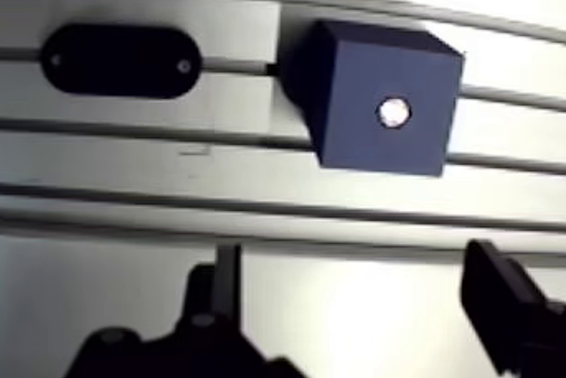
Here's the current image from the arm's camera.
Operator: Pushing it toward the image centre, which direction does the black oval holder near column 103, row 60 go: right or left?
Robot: right
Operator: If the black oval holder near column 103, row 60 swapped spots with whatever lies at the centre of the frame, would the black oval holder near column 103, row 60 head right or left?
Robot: right
